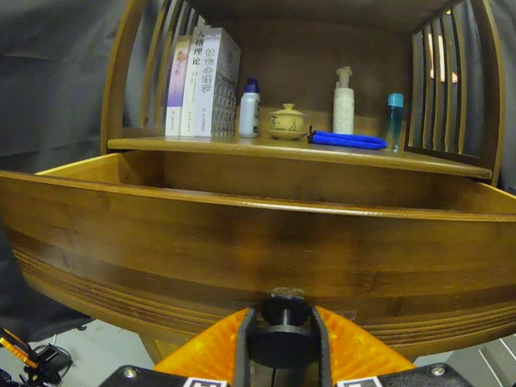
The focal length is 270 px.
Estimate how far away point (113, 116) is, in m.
0.314
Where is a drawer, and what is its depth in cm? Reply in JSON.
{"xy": [292, 252], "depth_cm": 14.5}
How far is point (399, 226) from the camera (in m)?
0.137
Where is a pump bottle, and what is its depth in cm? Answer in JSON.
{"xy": [343, 104], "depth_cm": 53.4}
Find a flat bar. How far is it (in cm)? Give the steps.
Location: (349, 140)
Edges: (309, 136), (387, 145)
Apparent span = sqrt((387 - 309)**2 + (145 - 136)**2) = 79 px
Actual span ~ 14.5 cm
Depth = focal length * actual span / apparent span = 270 * 14.5 / 79 = 49.6 cm
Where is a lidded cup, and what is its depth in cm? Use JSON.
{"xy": [287, 122], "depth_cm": 51.6}
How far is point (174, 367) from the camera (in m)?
0.079
